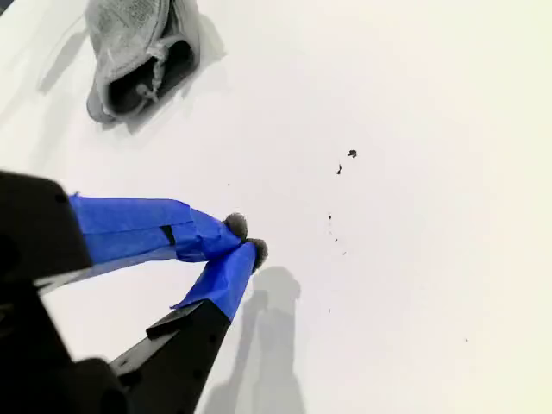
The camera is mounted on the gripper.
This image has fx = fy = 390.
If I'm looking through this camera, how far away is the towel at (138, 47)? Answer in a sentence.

In this image, the depth of the towel at (138, 47) is roughly 242 millimetres.

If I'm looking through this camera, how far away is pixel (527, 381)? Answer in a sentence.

In this image, the depth of pixel (527, 381) is roughly 101 millimetres.

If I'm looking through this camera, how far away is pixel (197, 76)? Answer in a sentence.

In this image, the depth of pixel (197, 76) is roughly 239 millimetres.

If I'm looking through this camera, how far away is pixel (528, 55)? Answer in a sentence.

In this image, the depth of pixel (528, 55) is roughly 131 millimetres.

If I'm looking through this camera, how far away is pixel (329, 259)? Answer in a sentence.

In this image, the depth of pixel (329, 259) is roughly 145 millimetres.

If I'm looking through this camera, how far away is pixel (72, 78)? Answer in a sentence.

In this image, the depth of pixel (72, 78) is roughly 339 millimetres.

